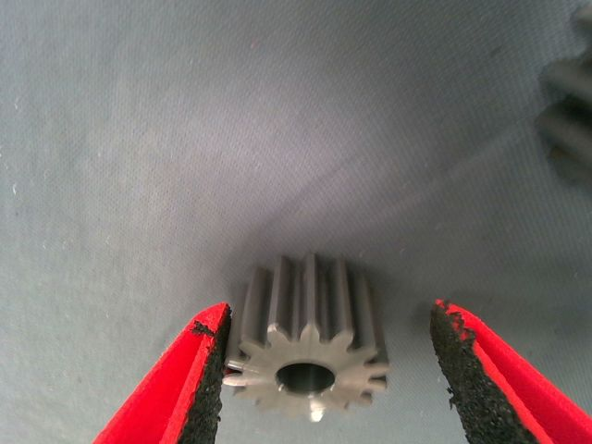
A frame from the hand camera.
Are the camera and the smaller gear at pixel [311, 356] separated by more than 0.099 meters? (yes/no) no
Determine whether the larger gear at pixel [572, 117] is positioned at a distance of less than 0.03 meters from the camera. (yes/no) no
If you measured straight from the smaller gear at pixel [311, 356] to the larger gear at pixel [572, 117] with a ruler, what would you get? The distance is about 0.07 meters.
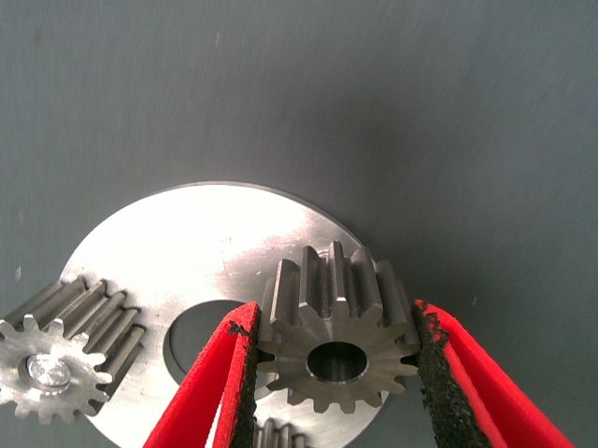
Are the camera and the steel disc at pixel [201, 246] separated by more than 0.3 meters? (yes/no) no
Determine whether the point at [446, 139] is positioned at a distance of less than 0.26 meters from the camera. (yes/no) yes
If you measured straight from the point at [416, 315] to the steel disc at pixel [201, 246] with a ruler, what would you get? The distance is about 0.08 meters.
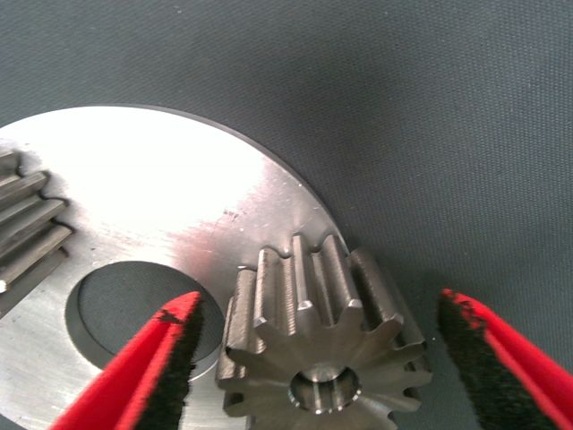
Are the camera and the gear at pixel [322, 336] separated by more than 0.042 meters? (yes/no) yes
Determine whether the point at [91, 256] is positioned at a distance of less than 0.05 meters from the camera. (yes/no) no
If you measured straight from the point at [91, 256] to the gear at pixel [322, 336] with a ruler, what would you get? The distance is about 0.07 meters.
